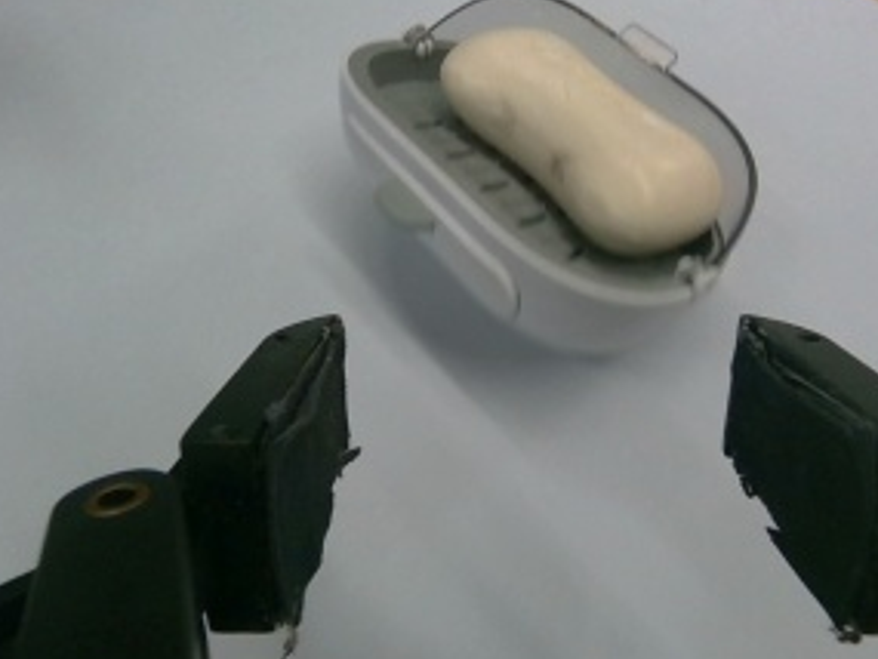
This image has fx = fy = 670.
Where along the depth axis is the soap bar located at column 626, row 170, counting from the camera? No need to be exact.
Around 17 centimetres

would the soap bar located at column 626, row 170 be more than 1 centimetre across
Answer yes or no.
Yes

